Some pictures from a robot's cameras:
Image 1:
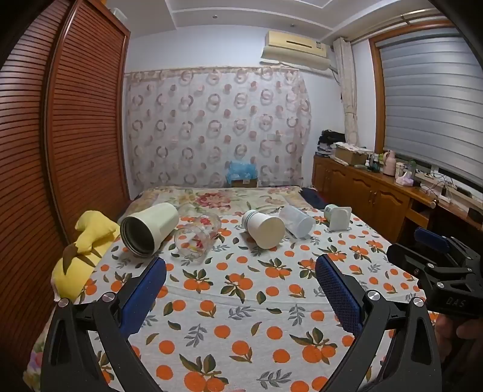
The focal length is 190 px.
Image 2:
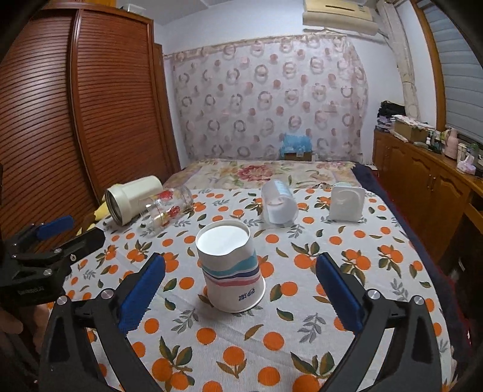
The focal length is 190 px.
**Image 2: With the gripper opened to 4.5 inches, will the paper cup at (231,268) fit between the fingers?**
Yes

